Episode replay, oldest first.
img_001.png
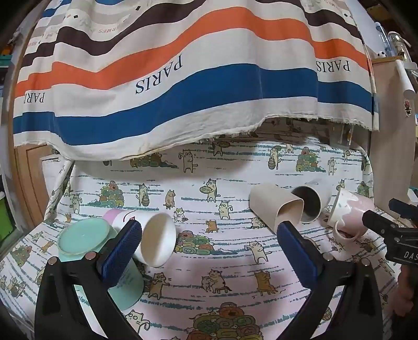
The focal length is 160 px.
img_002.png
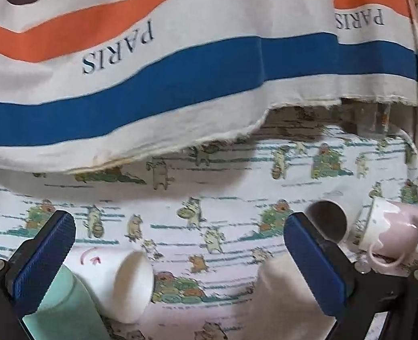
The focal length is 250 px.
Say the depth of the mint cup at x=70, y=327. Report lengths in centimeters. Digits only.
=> 12
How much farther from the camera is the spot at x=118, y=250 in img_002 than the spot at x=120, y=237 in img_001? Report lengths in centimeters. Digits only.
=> 14
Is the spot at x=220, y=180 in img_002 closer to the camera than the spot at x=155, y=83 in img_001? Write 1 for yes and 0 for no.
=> 0
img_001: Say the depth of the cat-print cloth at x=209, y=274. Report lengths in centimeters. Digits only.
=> 19
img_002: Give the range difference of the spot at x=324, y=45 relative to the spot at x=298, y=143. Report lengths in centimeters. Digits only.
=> -10
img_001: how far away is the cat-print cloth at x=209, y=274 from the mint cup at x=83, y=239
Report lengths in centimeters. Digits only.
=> 16
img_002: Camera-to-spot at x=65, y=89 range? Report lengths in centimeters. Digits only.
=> 29
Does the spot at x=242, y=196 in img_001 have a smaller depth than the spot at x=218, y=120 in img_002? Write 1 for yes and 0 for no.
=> 0
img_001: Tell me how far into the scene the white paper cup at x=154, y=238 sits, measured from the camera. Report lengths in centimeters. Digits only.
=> 23
